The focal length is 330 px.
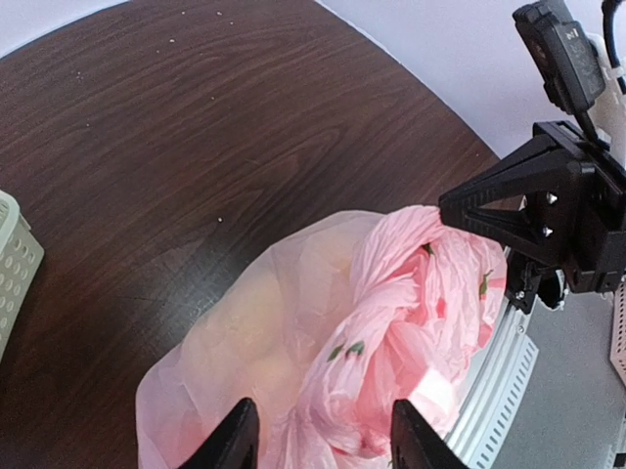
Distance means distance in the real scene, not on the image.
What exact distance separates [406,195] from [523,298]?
0.707ft

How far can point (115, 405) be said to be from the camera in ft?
0.665

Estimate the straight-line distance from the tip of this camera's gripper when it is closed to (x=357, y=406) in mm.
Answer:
33

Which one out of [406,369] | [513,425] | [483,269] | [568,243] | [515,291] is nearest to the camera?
[406,369]

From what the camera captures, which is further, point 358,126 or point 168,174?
point 358,126

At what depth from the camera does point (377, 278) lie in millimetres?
154

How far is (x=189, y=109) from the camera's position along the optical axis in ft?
1.084

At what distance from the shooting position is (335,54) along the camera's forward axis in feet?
1.537

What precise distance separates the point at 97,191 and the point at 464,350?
0.325m

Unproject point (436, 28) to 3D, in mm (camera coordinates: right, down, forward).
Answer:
(210, -393, 487)

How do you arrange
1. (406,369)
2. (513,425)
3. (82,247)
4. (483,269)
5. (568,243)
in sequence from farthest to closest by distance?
1. (513,425)
2. (82,247)
3. (483,269)
4. (568,243)
5. (406,369)

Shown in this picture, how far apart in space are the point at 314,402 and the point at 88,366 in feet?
0.674

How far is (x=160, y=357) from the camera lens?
232mm

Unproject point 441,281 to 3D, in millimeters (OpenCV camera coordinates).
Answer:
(62, 19, 162)

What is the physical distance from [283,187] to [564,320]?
18.82 inches

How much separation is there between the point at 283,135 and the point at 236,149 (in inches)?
2.37

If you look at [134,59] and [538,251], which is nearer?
[538,251]

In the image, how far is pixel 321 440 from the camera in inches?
4.61

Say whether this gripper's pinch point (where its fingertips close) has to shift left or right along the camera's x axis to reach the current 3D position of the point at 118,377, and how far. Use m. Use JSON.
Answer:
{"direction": "left", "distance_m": 0.162}

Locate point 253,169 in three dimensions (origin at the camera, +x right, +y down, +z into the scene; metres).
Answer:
(-0.070, -0.078, 0.330)

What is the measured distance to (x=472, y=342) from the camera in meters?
0.166

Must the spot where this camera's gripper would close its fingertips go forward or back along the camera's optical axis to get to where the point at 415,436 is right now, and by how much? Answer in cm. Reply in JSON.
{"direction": "back", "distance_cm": 2.5}

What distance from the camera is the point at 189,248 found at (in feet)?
0.903

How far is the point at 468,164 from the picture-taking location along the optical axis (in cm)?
47.1

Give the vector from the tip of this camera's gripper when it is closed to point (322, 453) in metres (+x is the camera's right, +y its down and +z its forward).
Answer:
(-0.001, 0.032, 0.022)

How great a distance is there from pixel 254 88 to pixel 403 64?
309 millimetres

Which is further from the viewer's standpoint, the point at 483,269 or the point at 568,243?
the point at 483,269
